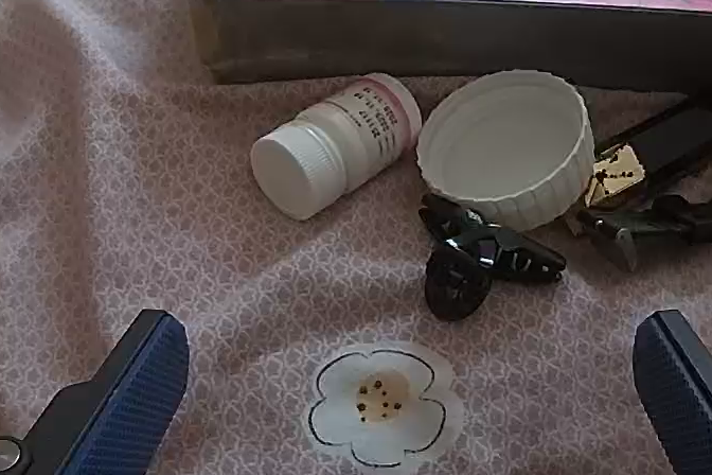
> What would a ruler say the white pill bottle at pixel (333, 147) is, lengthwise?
5.2 centimeters
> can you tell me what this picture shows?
a gripper's two blue and black fingers reach over a pinkish patterned cloth holding a small white bottle, a big white ridged lid, some black clip-like items and a flower-shaped cutout, with a dark box edge at the back.
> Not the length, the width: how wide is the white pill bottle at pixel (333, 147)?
2.6 centimeters
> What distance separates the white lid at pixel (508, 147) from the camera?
18.1 centimeters
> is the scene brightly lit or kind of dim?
kind of dim
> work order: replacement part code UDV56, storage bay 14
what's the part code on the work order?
UDV56
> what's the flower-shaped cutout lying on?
the pinkish patterned cloth
